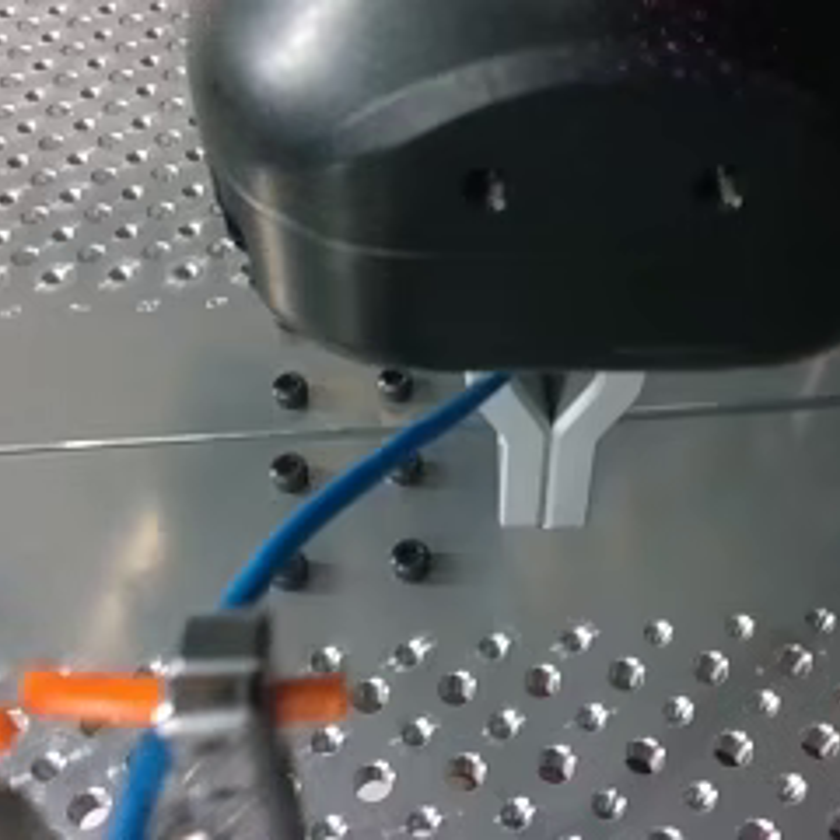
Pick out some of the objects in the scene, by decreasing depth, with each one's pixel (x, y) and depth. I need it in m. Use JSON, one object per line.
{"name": "black screw", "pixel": [393, 383], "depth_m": 0.305}
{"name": "black screw", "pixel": [292, 390], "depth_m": 0.297}
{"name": "black screw", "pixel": [288, 470], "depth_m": 0.284}
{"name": "black screw", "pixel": [411, 558], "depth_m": 0.266}
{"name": "black screw", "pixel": [295, 575], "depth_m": 0.261}

